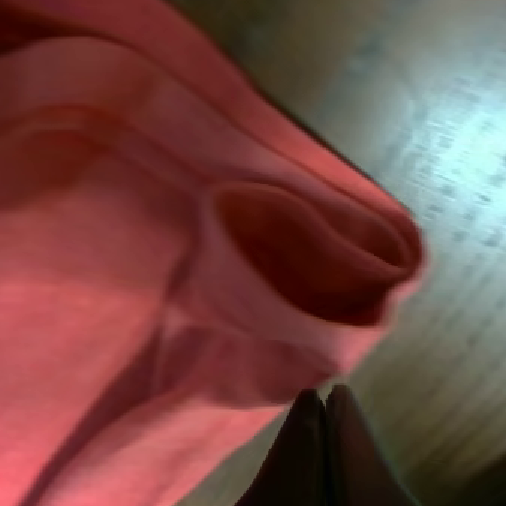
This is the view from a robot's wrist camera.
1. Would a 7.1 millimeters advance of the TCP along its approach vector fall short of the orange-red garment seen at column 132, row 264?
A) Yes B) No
A) Yes
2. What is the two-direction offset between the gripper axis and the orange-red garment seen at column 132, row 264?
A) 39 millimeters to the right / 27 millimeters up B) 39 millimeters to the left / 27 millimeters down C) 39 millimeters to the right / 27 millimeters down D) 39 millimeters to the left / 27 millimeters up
D) 39 millimeters to the left / 27 millimeters up
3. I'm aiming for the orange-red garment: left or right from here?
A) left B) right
A) left
